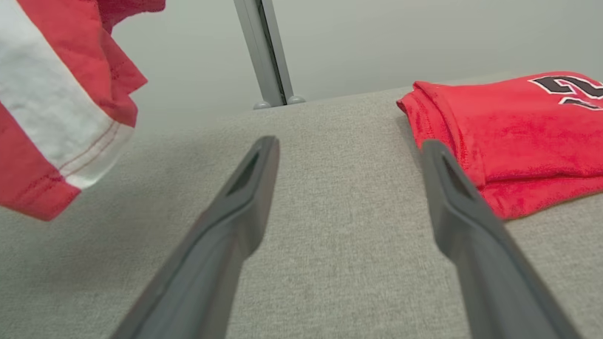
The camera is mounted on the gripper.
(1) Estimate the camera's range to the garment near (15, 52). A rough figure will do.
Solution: About 0.18 m from the camera.
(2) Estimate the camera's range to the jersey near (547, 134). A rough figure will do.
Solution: About 0.25 m from the camera.
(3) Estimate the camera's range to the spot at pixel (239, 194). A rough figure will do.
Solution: About 0.09 m from the camera.
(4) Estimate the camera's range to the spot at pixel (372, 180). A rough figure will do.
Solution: About 0.28 m from the camera.
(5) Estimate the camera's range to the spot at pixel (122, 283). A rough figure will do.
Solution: About 0.25 m from the camera.
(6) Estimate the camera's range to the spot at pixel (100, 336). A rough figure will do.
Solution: About 0.23 m from the camera.
